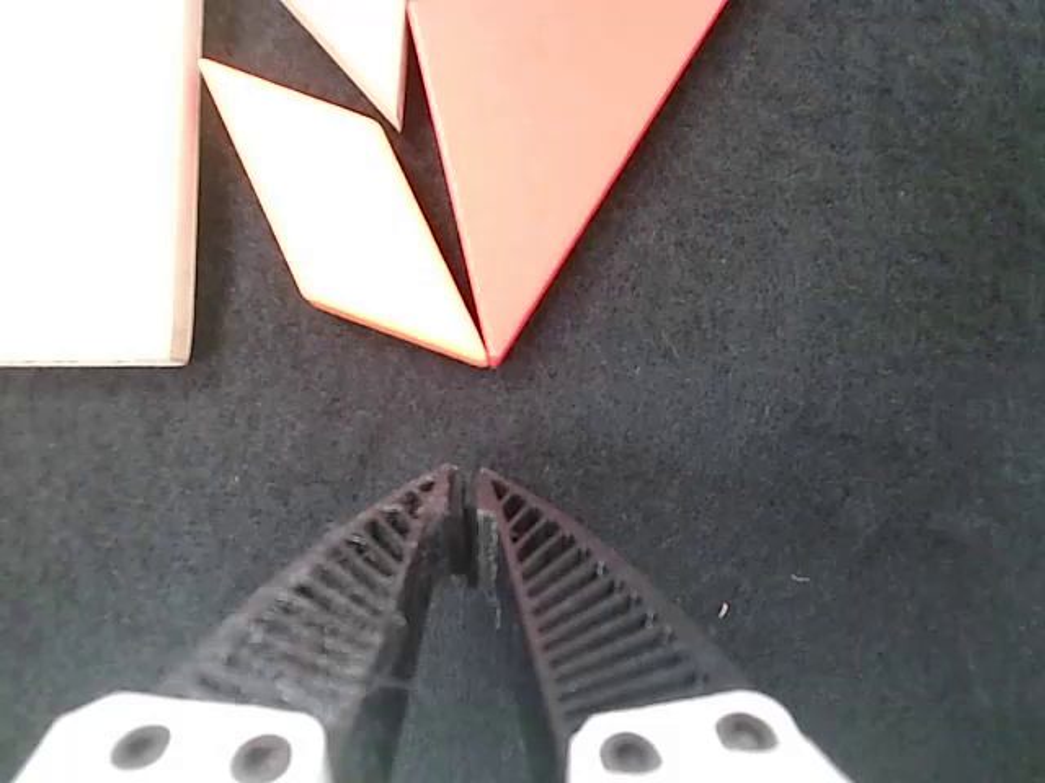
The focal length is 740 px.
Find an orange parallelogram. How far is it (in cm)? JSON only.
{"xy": [343, 227], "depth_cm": 12.7}
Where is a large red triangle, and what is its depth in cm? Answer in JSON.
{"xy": [549, 131], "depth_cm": 13.2}
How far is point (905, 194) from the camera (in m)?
0.15
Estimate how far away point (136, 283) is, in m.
0.14
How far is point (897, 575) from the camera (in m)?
0.15
